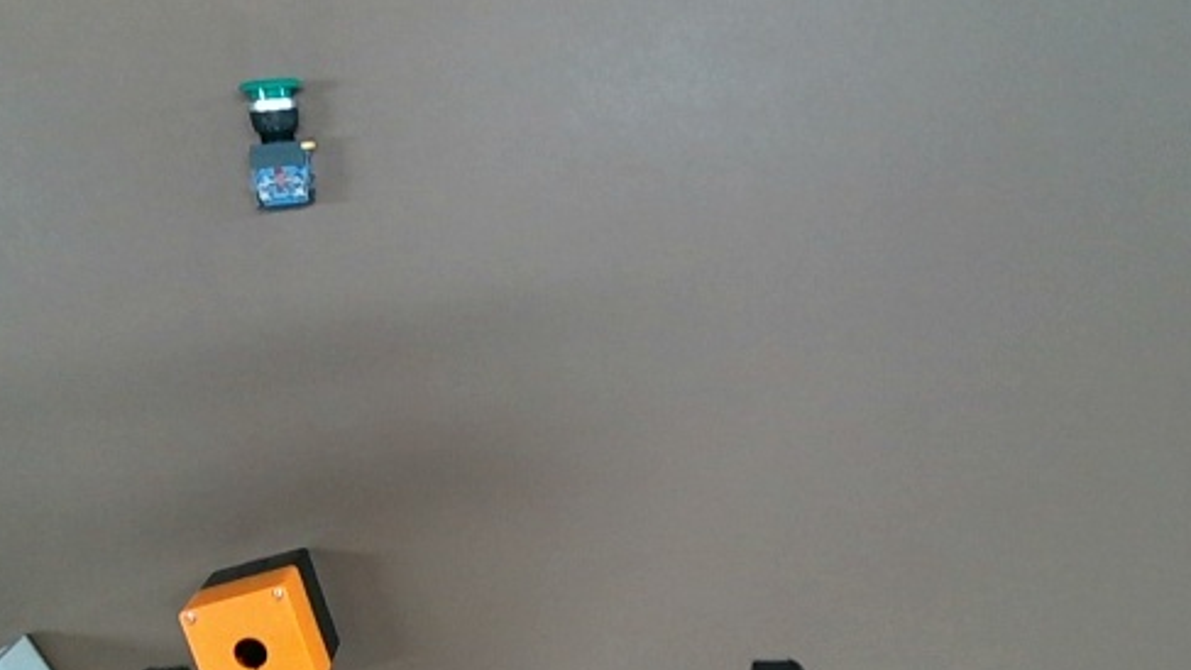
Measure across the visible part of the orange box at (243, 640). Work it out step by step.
Real size ≈ 8.9 cm
Edges: (194, 657), (329, 612)
Size in pixels = √((329 - 194)² + (657 - 612)²) = 142 px
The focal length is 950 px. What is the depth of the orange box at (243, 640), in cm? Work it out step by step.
Distance = focal length × real size / size in pixels = 950 × 8.9 / 142 = 59.5 cm
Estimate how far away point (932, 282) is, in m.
0.63
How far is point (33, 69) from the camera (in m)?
0.60
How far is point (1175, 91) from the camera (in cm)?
60.8
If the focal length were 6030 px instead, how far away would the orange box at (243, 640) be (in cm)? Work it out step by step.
Distance = focal length × real size / size in pixels = 6030 × 8.9 / 142 = 377.9 cm
